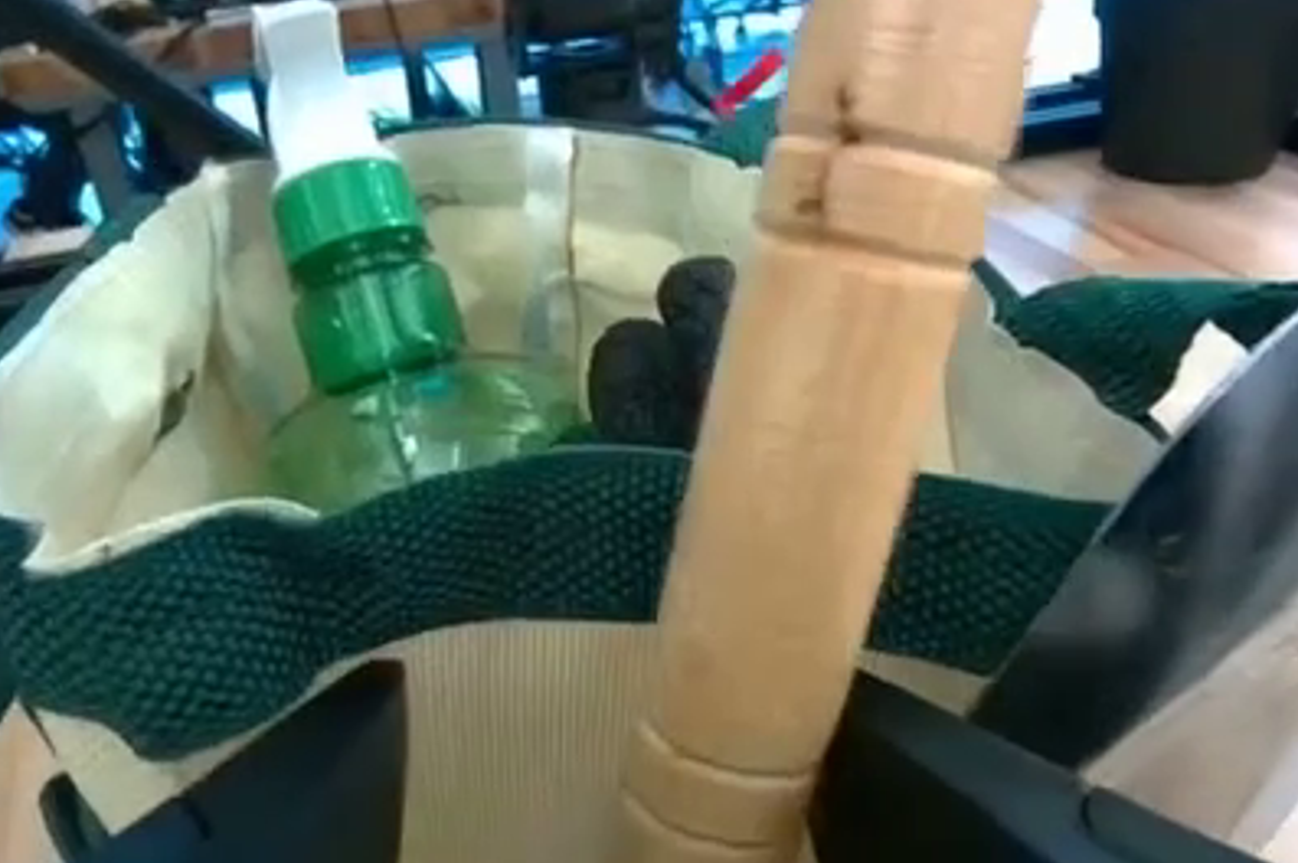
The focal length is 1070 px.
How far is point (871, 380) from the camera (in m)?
0.077
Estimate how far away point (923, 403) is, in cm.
7.9
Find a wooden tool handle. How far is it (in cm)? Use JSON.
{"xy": [900, 109], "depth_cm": 7.2}
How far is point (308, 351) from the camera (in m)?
0.215
